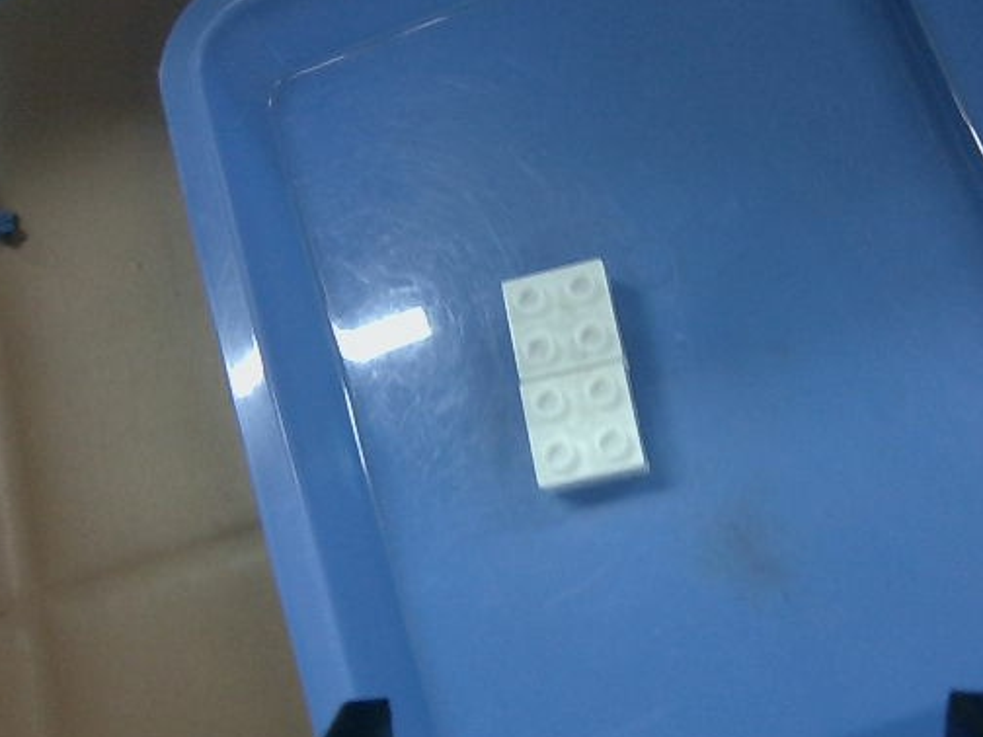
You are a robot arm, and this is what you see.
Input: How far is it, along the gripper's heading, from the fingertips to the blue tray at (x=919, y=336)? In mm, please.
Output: 118
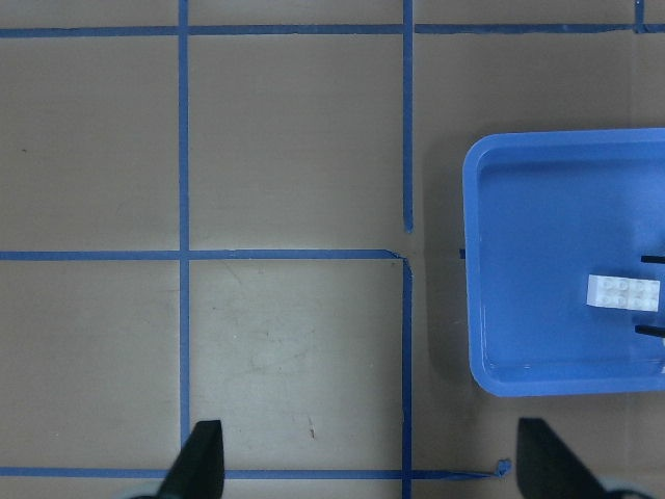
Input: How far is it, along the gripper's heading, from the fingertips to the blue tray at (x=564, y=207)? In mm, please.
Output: 360
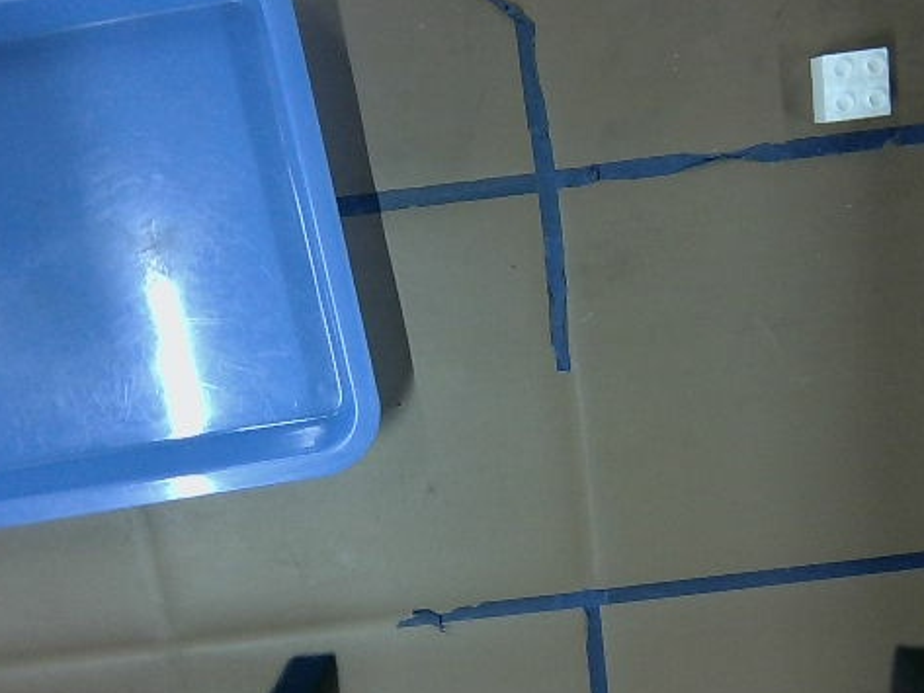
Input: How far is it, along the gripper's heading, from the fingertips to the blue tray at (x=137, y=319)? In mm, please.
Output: 323
